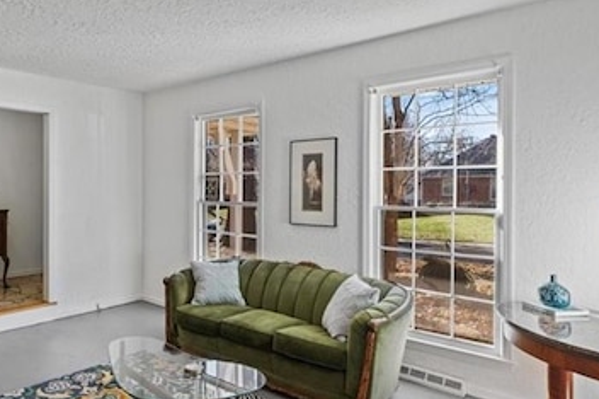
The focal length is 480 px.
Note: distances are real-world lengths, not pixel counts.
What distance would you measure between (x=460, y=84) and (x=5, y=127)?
6.16m

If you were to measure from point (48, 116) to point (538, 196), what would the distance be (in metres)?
4.49

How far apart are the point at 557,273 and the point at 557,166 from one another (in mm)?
673

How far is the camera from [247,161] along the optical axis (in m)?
5.03

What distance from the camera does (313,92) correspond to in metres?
4.38

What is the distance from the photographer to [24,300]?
508 cm

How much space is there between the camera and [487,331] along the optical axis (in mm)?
3720

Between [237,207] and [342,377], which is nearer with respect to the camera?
[342,377]

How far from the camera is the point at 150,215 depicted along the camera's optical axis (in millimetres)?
5777

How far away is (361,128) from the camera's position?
411 cm

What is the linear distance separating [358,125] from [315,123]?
16.6 inches

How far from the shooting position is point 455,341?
377cm

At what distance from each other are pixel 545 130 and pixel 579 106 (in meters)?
0.22

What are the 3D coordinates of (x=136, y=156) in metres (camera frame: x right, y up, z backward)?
(-2.09, 0.55, -5.80)

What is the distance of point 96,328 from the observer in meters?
4.60

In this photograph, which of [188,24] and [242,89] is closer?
[188,24]

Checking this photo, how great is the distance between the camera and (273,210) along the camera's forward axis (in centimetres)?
469

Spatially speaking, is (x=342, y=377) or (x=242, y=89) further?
(x=242, y=89)

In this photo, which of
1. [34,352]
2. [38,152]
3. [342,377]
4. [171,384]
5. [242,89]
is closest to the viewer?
[171,384]

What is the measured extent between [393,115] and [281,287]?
169 cm

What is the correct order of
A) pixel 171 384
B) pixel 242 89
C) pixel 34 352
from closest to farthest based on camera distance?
1. pixel 171 384
2. pixel 34 352
3. pixel 242 89

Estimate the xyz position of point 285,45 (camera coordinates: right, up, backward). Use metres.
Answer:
(-0.15, 1.29, -4.03)

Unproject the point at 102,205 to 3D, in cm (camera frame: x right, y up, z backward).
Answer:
(-236, -7, -538)
